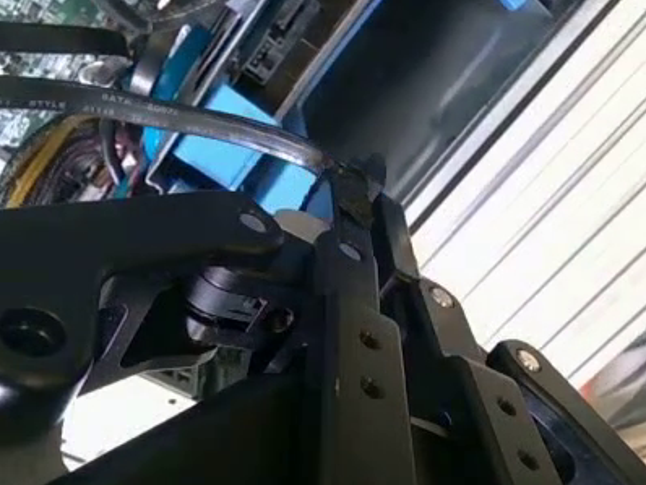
1. Depth-wise, pixel x=409, y=30 or pixel x=349, y=297: which comes first?
Pixel x=349, y=297.
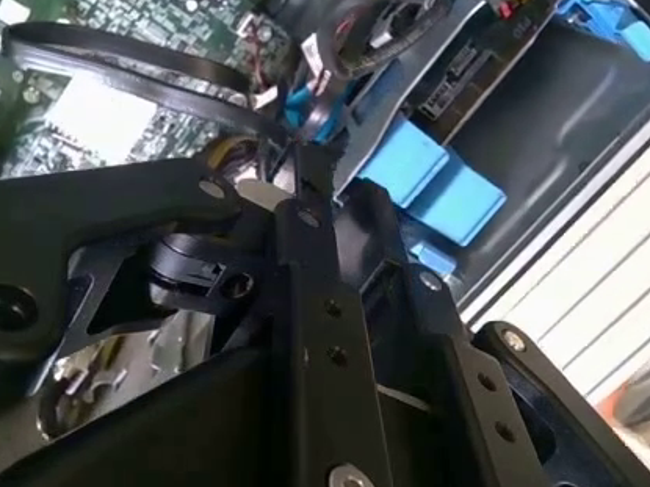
2. Depth-wise, pixel x=320, y=193 or pixel x=605, y=334: which comes first?
Pixel x=320, y=193.
